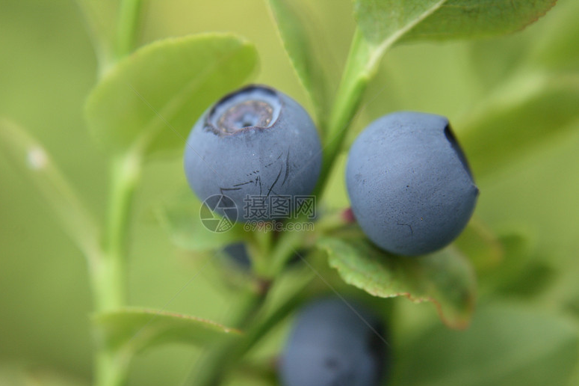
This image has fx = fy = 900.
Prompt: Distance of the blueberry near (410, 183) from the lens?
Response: Depth: 0.049 m.

